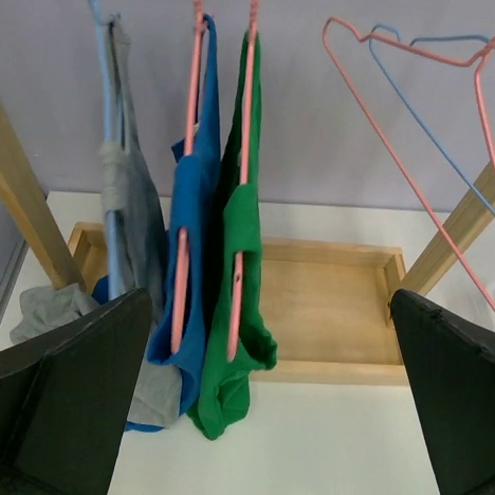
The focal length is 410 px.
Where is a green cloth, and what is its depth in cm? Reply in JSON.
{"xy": [221, 405], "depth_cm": 52.6}
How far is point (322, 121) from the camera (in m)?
0.679
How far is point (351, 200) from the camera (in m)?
0.846
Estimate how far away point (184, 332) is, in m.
0.373
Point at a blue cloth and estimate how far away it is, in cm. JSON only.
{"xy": [196, 180], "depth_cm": 27.8}
